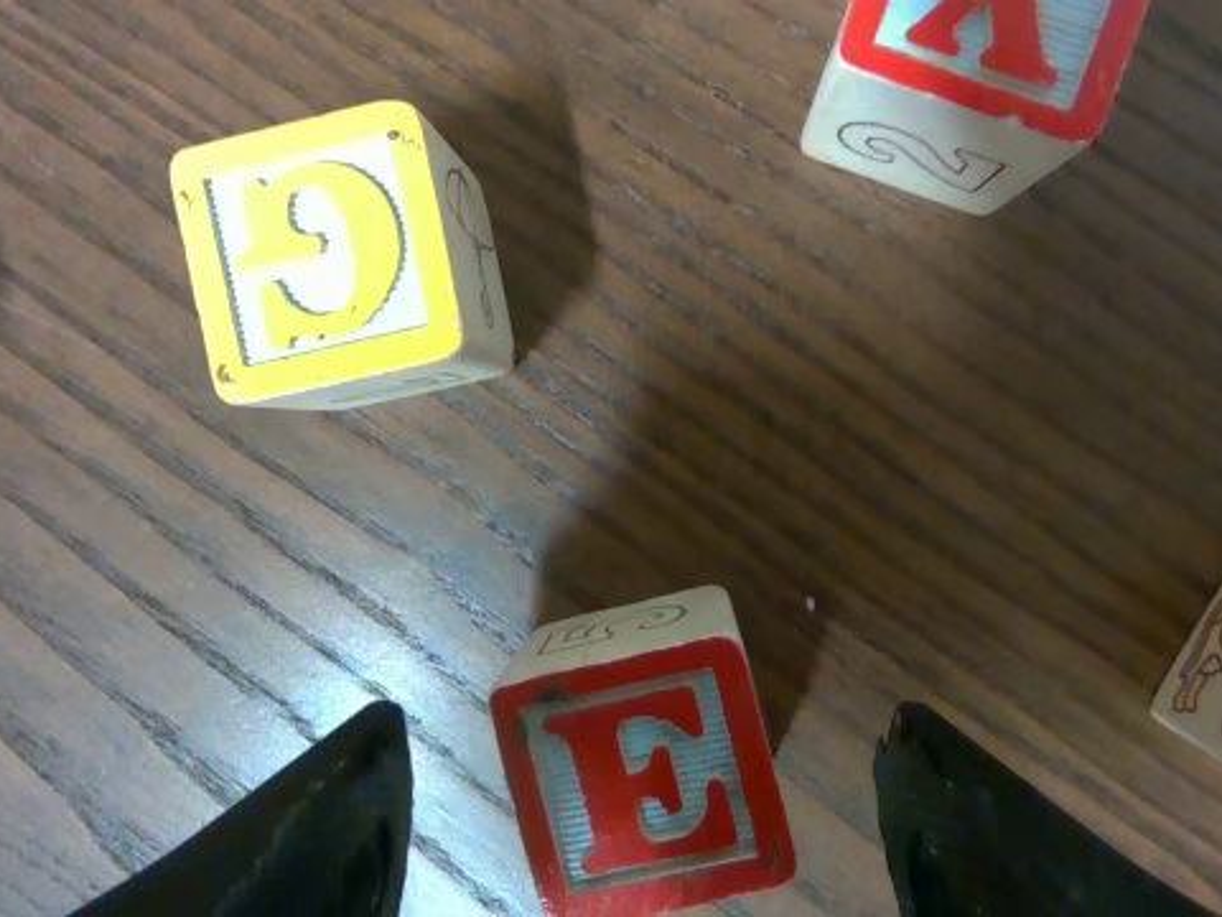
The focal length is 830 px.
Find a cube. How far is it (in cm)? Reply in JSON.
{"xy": [622, 701], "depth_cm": 9.3}
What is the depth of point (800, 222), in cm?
11.9
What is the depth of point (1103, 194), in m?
0.117
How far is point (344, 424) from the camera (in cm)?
12.5
